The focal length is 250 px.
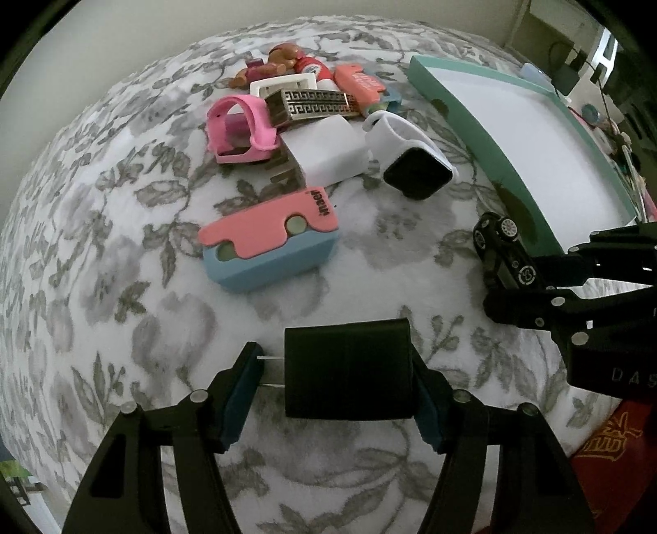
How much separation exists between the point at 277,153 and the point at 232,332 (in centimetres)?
10.8

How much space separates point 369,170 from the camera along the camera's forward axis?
152 mm

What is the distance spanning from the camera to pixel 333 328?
98 mm

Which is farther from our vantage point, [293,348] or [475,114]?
[475,114]

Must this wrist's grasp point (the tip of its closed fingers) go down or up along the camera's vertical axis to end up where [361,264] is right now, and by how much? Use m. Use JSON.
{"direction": "up", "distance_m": 0.044}

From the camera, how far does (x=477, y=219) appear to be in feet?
0.471

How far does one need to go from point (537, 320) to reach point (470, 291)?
4.8 cm

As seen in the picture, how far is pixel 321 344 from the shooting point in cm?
9.6

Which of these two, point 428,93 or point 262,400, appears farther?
point 428,93

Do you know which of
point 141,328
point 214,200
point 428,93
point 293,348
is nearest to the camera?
point 293,348

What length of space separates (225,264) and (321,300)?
51 mm

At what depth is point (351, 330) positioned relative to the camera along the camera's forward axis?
96 mm

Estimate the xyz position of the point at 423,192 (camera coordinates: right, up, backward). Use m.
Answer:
(0.057, 0.053, -0.136)

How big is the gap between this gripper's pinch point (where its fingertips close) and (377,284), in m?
0.043

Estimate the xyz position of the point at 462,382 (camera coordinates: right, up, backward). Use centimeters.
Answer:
(7.3, -5.4, -11.6)

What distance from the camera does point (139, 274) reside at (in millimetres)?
133

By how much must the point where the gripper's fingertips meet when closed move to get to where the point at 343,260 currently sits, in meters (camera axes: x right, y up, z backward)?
(0.009, 0.046, -0.005)

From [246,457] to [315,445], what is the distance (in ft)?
0.126

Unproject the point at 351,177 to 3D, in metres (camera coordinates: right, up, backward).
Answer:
(0.015, 0.066, -0.151)

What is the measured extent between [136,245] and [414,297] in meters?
0.184

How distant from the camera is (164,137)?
169 millimetres

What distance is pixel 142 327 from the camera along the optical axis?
123 millimetres

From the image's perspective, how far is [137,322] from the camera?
124 mm

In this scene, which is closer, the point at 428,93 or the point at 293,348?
the point at 293,348

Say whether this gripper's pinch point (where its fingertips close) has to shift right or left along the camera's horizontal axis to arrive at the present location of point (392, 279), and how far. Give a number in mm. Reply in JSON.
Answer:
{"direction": "right", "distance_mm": 35}

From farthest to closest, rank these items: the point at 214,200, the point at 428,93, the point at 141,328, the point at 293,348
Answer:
1. the point at 428,93
2. the point at 214,200
3. the point at 141,328
4. the point at 293,348

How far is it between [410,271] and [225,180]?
0.432 ft
